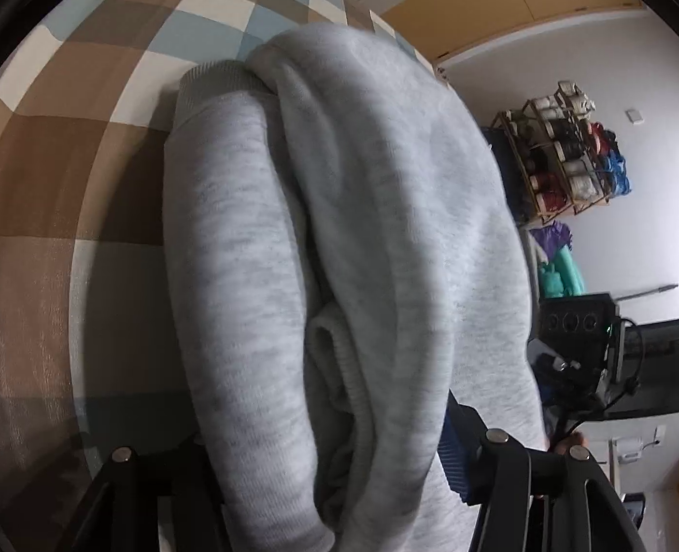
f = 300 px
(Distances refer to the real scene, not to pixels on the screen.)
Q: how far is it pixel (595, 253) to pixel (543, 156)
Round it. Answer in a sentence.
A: The distance from pixel (595, 253) to pixel (543, 156) is 23 inches.
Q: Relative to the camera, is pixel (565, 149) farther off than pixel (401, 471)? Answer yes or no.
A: Yes.
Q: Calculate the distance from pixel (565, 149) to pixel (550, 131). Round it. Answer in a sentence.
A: The distance of pixel (565, 149) from pixel (550, 131) is about 5 inches.
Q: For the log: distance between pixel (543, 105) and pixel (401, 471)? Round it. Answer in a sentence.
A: The actual distance between pixel (543, 105) and pixel (401, 471) is close to 68 inches.
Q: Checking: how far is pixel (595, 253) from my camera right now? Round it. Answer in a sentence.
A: The distance from the camera to pixel (595, 253) is 47 inches.
